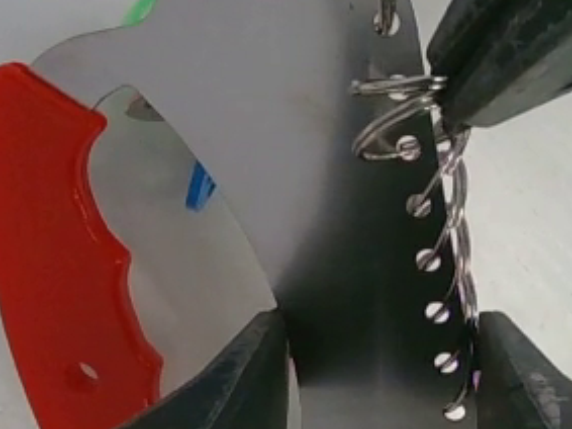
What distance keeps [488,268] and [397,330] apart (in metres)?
0.077

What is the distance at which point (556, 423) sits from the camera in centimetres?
8.7

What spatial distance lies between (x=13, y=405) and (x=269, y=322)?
71 mm

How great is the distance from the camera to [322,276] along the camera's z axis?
0.437 ft

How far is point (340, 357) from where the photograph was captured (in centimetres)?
13.6

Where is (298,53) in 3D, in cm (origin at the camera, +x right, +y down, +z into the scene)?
(0.2, -2.5, 12.3)

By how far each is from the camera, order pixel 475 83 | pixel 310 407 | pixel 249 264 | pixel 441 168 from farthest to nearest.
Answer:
pixel 249 264, pixel 310 407, pixel 441 168, pixel 475 83

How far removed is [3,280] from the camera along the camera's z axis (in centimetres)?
15.4

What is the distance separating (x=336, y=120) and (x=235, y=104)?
17 mm

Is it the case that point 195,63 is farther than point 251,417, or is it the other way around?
point 195,63

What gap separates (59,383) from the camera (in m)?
0.158

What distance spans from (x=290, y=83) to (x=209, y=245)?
0.234ft

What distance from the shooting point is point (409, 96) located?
118mm

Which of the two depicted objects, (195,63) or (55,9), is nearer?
(195,63)

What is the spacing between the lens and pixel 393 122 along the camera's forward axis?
120 mm

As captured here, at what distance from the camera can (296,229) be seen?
13.2cm

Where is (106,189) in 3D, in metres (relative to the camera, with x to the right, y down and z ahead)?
(-0.040, -0.006, 0.186)
